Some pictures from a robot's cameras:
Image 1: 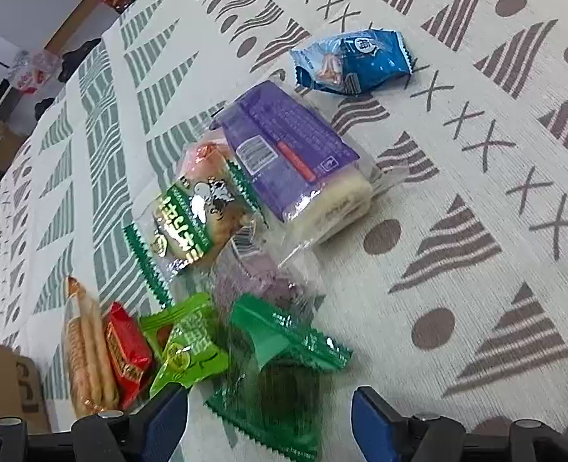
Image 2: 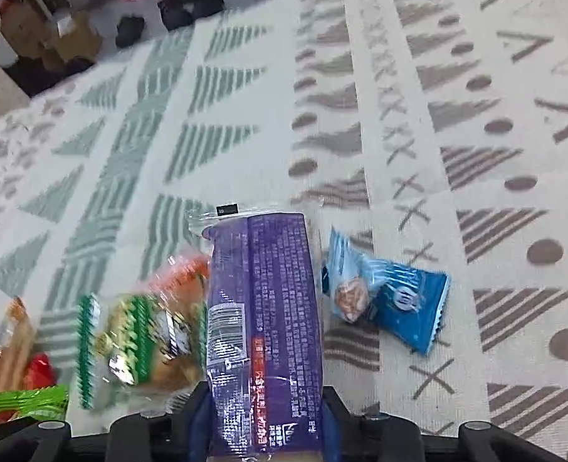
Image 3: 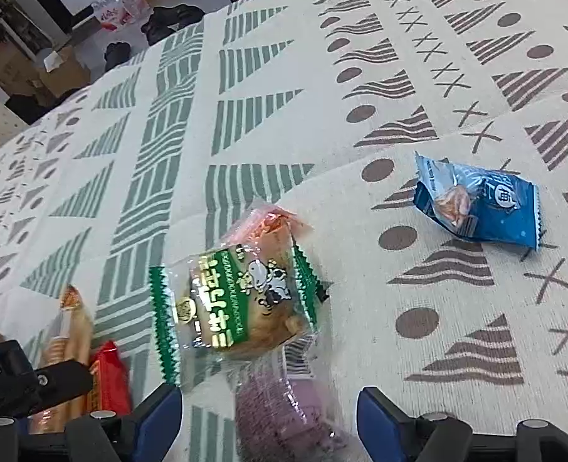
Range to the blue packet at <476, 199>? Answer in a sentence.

Measured from the camera, the blue packet at <476, 199> is 6.9 inches away.

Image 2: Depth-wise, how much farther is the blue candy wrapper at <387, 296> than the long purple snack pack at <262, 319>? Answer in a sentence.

Seen from the camera, the blue candy wrapper at <387, 296> lies further off than the long purple snack pack at <262, 319> by about 1.8 inches.

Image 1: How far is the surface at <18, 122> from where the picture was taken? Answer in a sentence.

The surface at <18, 122> has a depth from the camera of 87.6 inches.

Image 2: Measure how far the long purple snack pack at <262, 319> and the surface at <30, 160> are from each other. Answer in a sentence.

A straight line from the long purple snack pack at <262, 319> to the surface at <30, 160> would be 16.9 inches long.

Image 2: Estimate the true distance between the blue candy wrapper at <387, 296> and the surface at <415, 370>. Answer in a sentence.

A straight line from the blue candy wrapper at <387, 296> to the surface at <415, 370> would be 1.3 inches long.

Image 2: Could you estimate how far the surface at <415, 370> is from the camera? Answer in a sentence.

The distance from the camera to the surface at <415, 370> comes out to 7.2 inches.

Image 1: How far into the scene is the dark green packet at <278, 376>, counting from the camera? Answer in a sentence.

The dark green packet at <278, 376> is at a depth of 6.3 inches.

